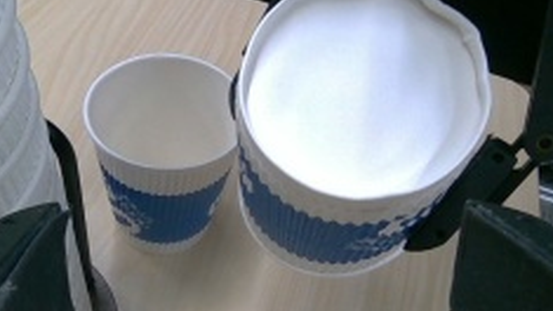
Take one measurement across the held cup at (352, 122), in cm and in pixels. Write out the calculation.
Physical span: about 5.7 cm
Edges: (248, 47), (445, 189)
Span in pixels = sqrt((445 - 248)^2 + (189 - 47)^2) = 243 px
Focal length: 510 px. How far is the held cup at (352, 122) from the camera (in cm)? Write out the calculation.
Depth = focal length * physical span / span in pixels = 510 * 5.7 / 243 = 12.0 cm
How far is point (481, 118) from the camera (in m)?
0.116
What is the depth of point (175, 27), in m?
0.436
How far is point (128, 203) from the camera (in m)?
0.257
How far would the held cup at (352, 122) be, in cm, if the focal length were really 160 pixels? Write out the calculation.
Depth = focal length * physical span / span in pixels = 160 * 5.7 / 243 = 3.8 cm
